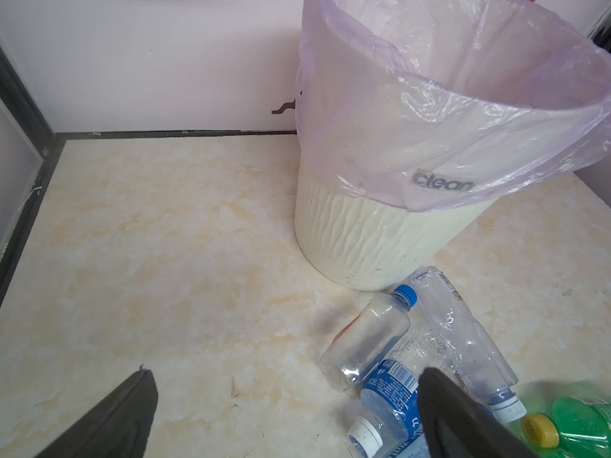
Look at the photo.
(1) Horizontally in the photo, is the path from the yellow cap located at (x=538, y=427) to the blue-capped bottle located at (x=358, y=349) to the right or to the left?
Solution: Left
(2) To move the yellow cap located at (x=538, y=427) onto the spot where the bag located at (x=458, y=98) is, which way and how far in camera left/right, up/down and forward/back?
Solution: Left 174 millimeters; up 285 millimeters; back 136 millimeters
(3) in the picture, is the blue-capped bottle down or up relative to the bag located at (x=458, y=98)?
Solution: Down
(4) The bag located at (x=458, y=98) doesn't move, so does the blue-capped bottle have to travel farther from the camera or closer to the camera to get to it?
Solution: Closer
